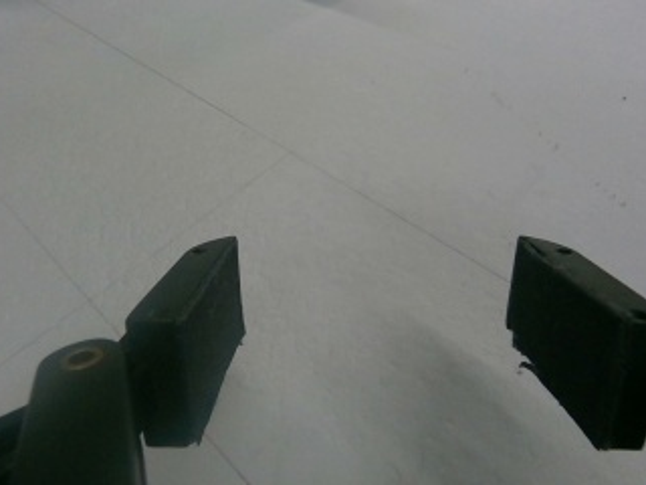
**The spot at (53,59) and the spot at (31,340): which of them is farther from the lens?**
That would be the spot at (53,59).

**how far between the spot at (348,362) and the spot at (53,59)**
It comes to 9.3 inches.

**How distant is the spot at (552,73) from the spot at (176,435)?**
My estimate is 8.8 inches.

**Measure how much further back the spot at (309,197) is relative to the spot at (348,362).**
The spot at (309,197) is 1.6 inches farther back.

